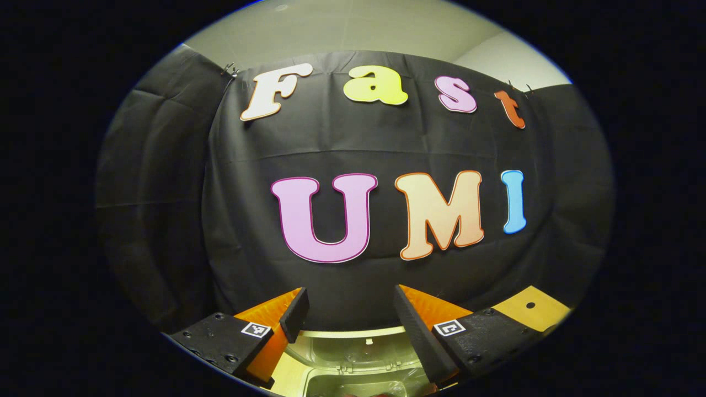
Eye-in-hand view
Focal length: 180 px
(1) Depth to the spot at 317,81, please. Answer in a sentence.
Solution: Relative to the camera, the spot at 317,81 sits at a depth of 48.2 centimetres.
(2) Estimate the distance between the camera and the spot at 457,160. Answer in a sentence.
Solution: Seen from the camera, the spot at 457,160 lies at a depth of 48.5 centimetres.
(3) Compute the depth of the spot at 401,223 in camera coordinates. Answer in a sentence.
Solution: In camera coordinates, the spot at 401,223 has a depth of 48.0 centimetres.
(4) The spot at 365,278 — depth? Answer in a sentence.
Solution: The camera is separated from the spot at 365,278 by 48.6 centimetres.
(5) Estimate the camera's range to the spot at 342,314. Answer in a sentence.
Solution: Looking through the camera, the spot at 342,314 is about 50.1 centimetres away.
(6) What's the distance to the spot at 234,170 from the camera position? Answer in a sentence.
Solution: The distance between the lens and the spot at 234,170 is 47.2 centimetres.
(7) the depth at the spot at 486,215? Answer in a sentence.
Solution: From the lens, the spot at 486,215 is about 47.9 centimetres away.
